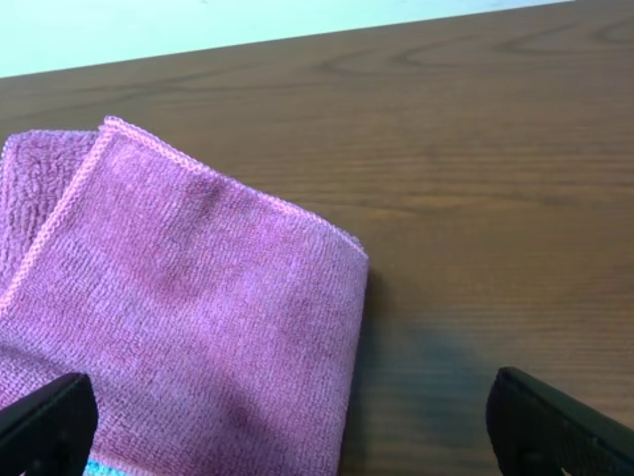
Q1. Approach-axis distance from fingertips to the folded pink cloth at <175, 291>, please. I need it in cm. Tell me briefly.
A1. 7.5cm in the pointing direction.

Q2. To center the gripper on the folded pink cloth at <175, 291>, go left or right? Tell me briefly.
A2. Left.

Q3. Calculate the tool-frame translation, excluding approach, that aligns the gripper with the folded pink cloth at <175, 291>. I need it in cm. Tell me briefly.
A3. Go 4.3cm left and 2.3cm down.

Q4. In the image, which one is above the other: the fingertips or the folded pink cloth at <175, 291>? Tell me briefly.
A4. The folded pink cloth at <175, 291> appears above the fingertips in the image.

